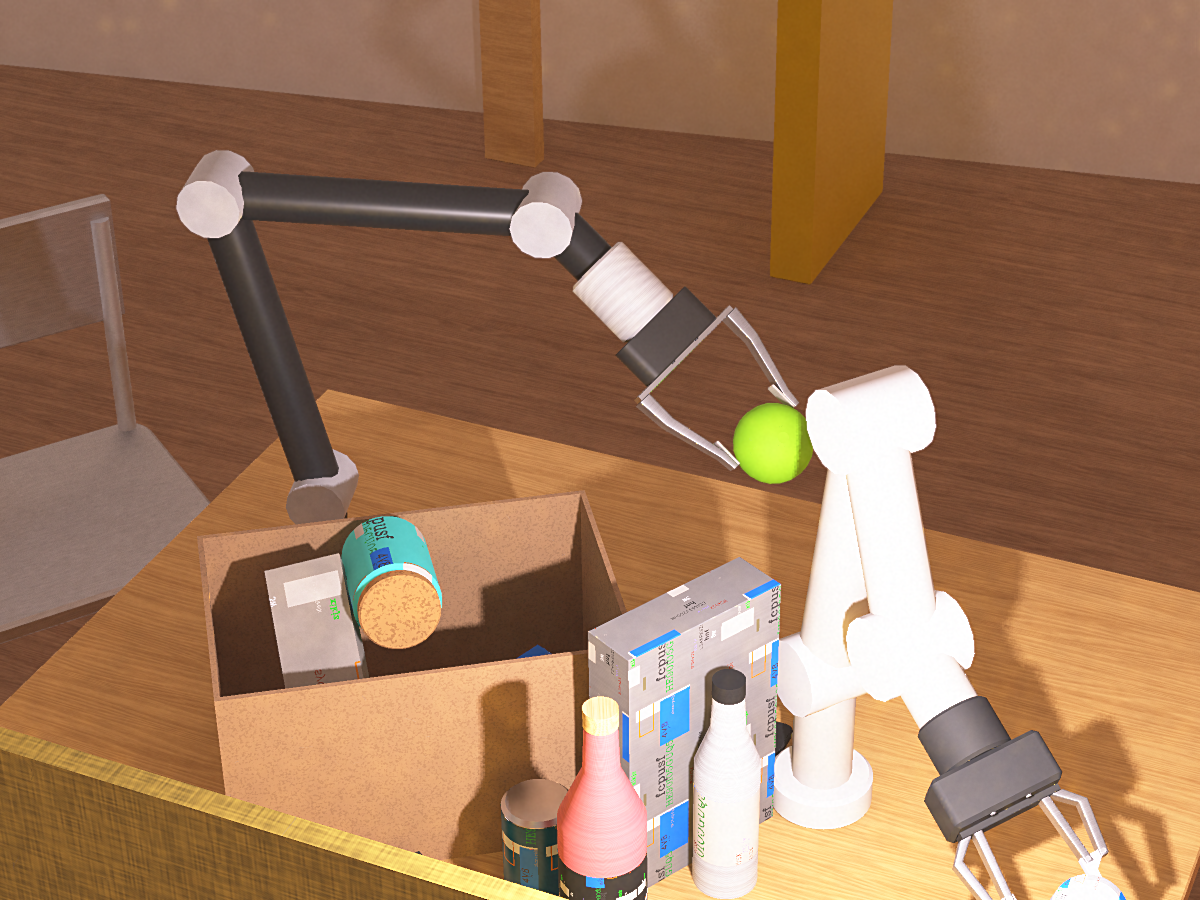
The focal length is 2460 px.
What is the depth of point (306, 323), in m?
5.000
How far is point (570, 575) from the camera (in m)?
2.475
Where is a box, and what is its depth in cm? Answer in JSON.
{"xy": [676, 692], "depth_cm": 217.0}
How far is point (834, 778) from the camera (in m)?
2.323
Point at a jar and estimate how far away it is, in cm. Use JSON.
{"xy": [392, 582], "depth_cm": 226.6}
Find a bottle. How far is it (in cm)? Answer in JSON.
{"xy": [726, 795], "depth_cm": 218.8}
